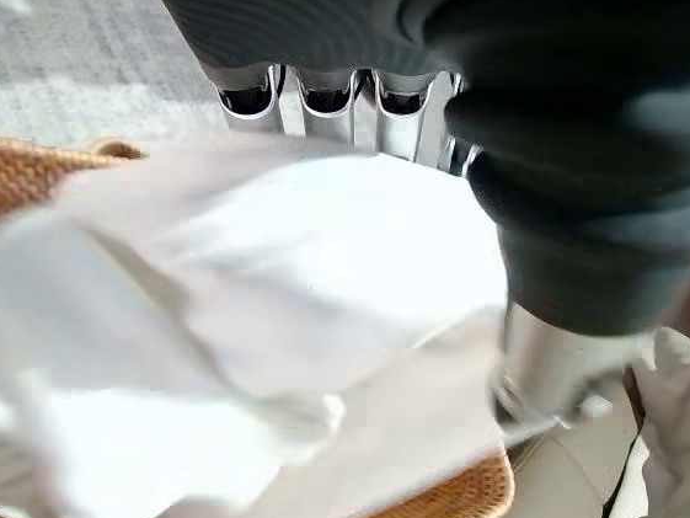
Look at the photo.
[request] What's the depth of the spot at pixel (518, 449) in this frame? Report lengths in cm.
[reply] 36.4 cm.
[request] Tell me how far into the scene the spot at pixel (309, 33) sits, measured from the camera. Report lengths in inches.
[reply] 2.9 in.
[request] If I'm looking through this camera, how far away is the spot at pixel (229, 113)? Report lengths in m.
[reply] 0.121 m.
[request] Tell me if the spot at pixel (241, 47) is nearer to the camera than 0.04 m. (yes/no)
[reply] No.
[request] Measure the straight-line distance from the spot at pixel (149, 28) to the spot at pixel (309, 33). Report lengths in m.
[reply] 0.709 m.
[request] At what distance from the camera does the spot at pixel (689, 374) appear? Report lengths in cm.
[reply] 46.9 cm.
